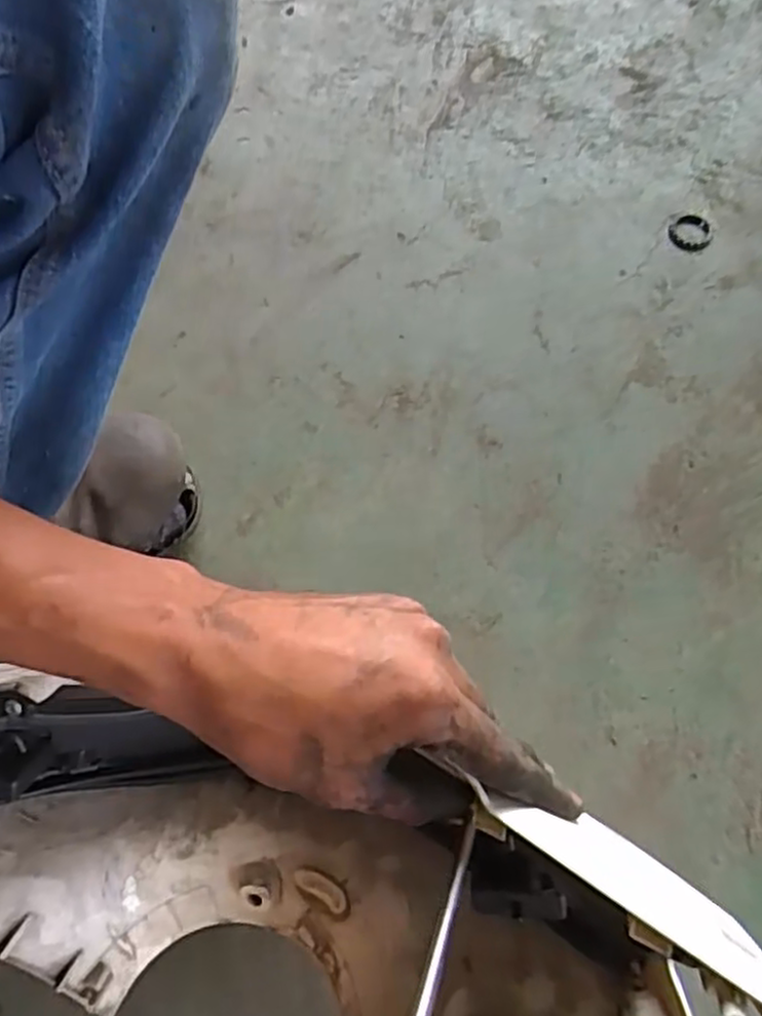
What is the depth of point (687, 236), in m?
0.63
